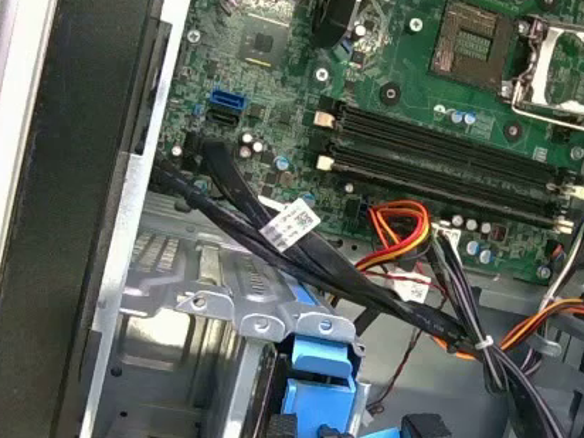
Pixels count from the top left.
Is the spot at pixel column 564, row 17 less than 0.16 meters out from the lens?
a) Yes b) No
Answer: b)
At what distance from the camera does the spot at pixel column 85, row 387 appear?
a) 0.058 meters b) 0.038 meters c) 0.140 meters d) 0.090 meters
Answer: c)
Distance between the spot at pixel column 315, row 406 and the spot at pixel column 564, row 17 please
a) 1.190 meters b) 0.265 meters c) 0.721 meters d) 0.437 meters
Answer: b)
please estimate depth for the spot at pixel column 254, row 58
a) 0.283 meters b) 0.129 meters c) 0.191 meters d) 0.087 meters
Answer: a)
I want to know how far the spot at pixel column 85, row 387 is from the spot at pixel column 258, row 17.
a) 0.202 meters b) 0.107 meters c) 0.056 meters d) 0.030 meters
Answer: a)
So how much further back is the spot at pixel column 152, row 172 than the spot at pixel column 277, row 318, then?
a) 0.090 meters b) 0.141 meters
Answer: a)
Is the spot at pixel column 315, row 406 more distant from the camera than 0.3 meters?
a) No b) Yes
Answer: a)
